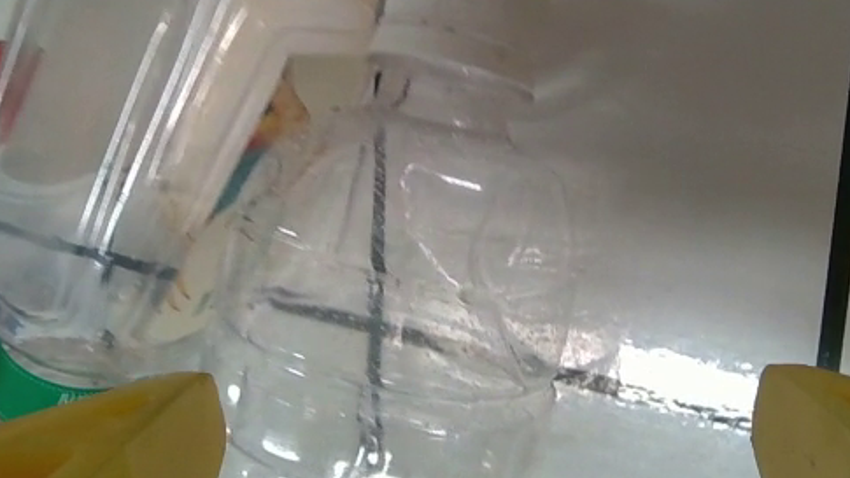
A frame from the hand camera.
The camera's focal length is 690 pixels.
Q: What forward advance puts the fingertips level with the bottle at <384, 344>?
A: Around 6.4 cm to go.
Q: Left or right: where is the bottle at <384, 344> relative to the jaws?
A: I'd say left.
